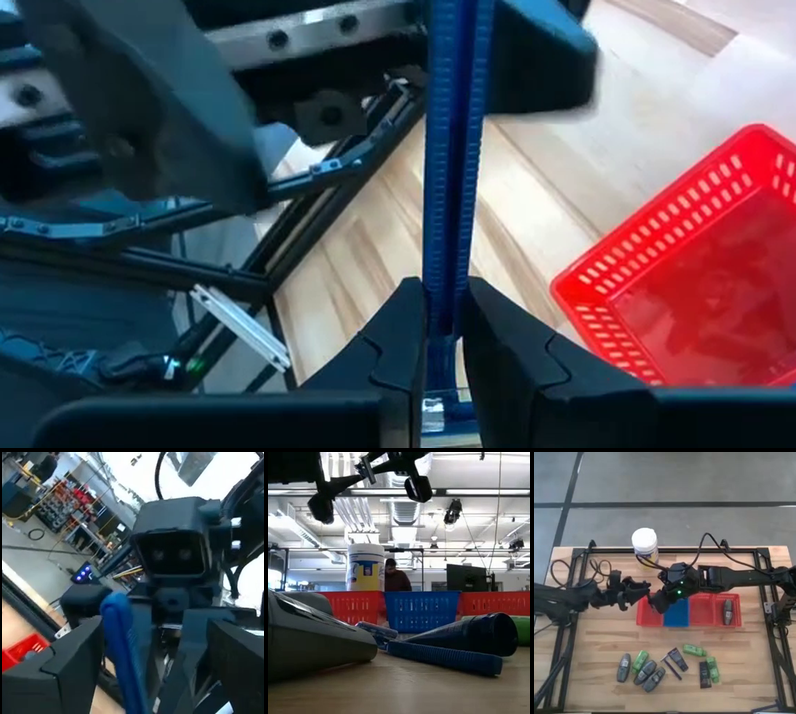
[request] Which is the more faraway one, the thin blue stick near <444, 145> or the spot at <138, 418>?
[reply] thin blue stick near <444, 145>
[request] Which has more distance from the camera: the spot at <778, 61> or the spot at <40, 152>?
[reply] spot at <778, 61>
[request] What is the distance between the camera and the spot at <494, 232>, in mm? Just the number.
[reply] 406
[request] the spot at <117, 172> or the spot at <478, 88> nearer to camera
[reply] spot at <478, 88>
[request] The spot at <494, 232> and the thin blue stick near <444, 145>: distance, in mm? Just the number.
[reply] 333
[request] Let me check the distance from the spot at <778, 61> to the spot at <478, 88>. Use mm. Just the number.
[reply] 329
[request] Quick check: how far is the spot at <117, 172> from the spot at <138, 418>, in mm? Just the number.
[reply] 95
